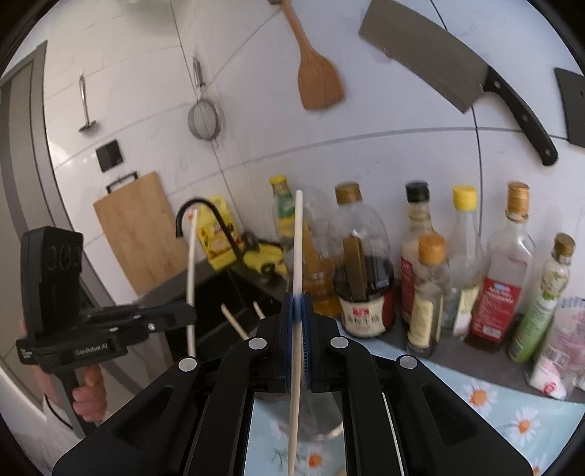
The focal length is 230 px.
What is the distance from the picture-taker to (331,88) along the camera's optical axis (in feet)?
0.968

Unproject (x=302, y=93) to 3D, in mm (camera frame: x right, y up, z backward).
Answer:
(19, 270, -341)

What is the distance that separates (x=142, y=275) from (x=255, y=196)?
483mm

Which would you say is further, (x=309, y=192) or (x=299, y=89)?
(x=309, y=192)

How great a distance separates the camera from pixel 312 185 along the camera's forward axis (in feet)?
1.546

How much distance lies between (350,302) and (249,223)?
0.579 m

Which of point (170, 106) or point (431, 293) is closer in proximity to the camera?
point (431, 293)

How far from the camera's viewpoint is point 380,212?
36.9cm

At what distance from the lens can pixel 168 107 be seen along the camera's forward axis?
61.7cm

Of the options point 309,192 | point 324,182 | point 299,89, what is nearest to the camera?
point 299,89

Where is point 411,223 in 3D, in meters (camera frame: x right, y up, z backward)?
(0.160, 0.027, -0.271)

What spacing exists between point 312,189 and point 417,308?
12.77 inches

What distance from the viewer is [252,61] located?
38.3 centimetres

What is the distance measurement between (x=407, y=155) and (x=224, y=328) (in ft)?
2.598

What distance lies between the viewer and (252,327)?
2.430ft

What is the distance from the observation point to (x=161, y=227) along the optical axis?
0.678 meters

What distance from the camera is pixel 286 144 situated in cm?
46.0
